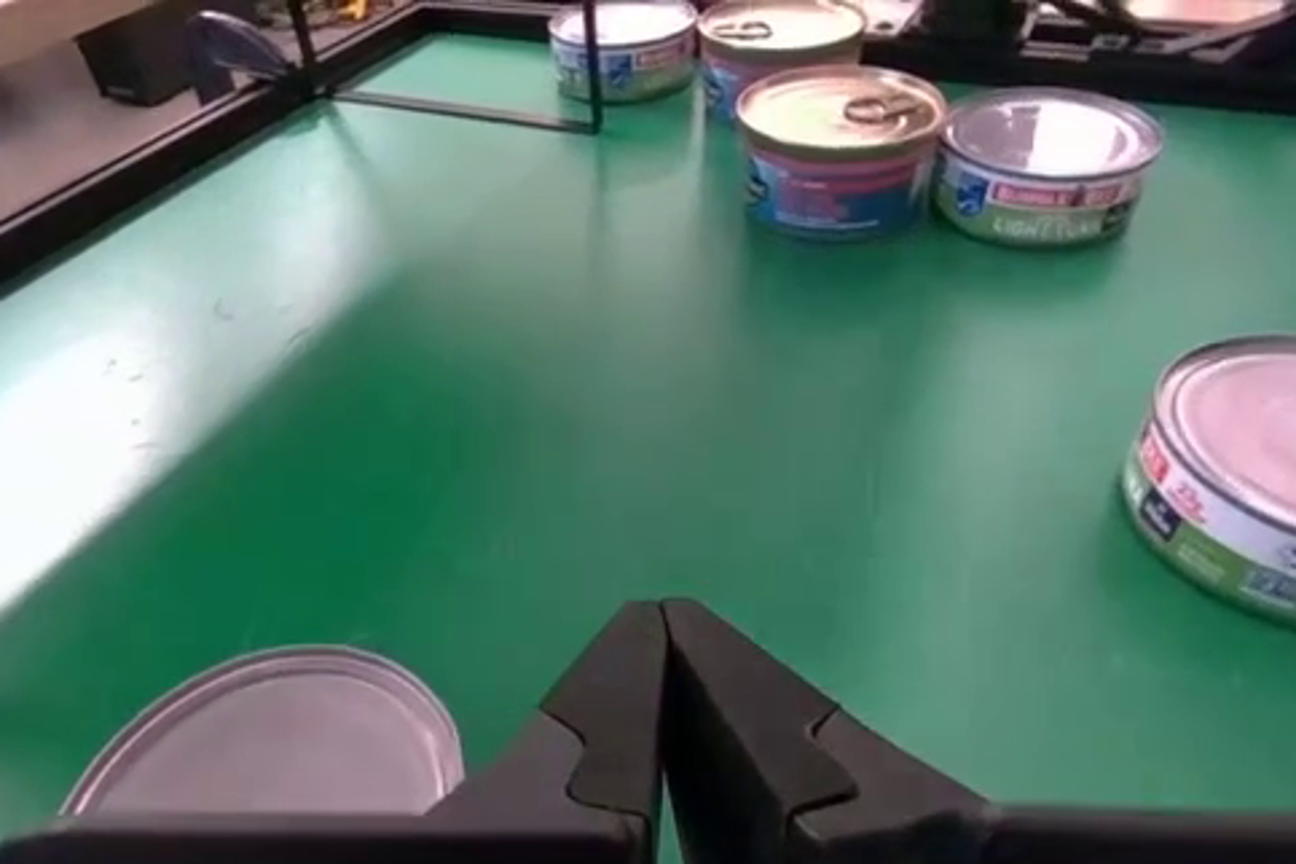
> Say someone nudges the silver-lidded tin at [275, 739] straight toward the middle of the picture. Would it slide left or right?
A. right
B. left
A.
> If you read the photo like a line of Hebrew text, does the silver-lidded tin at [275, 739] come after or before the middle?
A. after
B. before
A.
